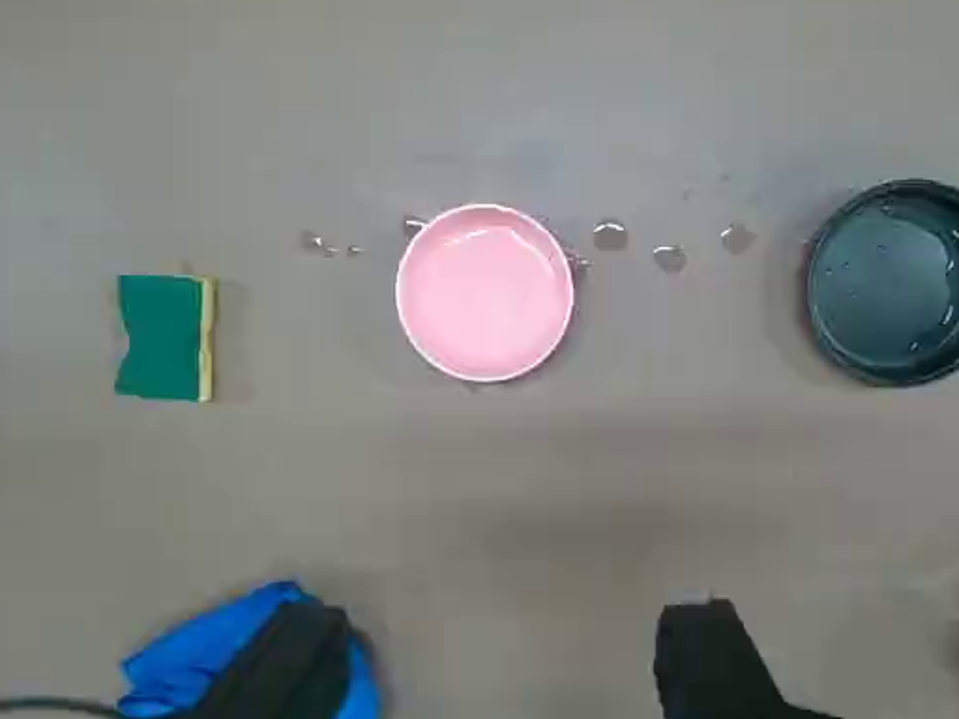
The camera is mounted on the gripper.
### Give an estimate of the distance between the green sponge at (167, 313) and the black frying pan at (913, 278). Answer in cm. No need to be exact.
62

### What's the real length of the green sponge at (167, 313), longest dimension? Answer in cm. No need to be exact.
10

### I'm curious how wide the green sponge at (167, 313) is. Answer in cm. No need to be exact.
7

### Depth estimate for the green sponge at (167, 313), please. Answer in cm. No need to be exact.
60

